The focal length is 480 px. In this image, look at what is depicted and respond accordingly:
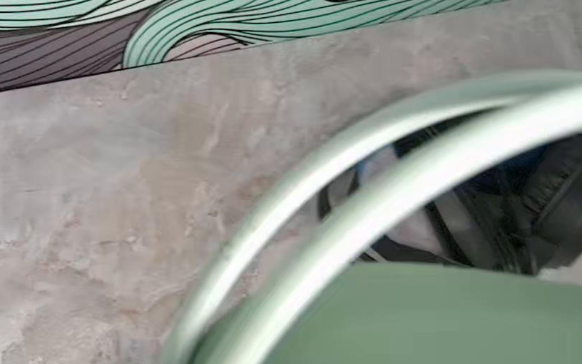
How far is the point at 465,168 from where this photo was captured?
76 mm

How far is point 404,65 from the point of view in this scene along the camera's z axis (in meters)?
0.616

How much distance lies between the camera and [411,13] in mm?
683

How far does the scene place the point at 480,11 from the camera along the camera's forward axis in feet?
2.260

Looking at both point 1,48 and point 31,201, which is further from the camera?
point 1,48

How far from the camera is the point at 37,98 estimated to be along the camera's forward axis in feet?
1.623

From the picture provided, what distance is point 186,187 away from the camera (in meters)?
0.472

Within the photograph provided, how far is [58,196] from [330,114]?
302 millimetres

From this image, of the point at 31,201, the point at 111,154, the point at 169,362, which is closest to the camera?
the point at 169,362

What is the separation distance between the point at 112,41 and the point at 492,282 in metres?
0.531

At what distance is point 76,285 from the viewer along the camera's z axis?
394 millimetres

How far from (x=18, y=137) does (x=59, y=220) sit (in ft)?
0.379

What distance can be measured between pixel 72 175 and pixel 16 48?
17.0 cm

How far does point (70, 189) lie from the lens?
0.443 metres

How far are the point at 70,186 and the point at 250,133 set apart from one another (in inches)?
7.78

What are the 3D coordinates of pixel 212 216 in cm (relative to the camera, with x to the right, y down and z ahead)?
(-7.8, 3.2, 46.1)

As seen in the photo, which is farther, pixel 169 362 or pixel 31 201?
pixel 31 201

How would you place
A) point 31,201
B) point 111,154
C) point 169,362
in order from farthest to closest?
point 111,154 > point 31,201 > point 169,362

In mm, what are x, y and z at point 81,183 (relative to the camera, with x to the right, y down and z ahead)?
(-212, 2, 450)

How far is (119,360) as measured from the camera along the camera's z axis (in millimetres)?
371

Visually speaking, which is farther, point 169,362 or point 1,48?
point 1,48

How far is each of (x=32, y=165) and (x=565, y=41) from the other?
24.84 inches

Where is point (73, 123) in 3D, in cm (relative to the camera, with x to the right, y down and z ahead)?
(-24.0, -6.0, 48.6)
